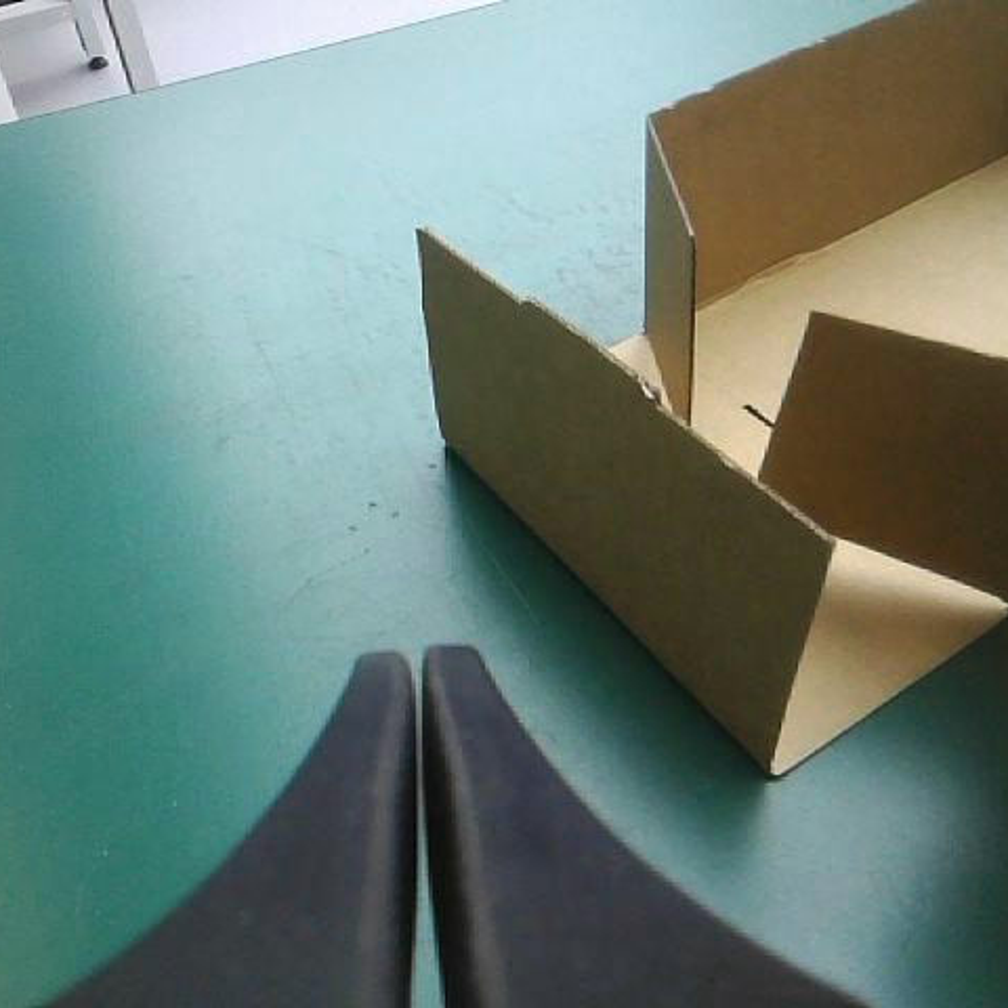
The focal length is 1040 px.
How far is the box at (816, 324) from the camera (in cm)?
37.5
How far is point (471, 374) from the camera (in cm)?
37.7
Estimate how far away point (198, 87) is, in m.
0.72
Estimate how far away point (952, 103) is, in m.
0.48
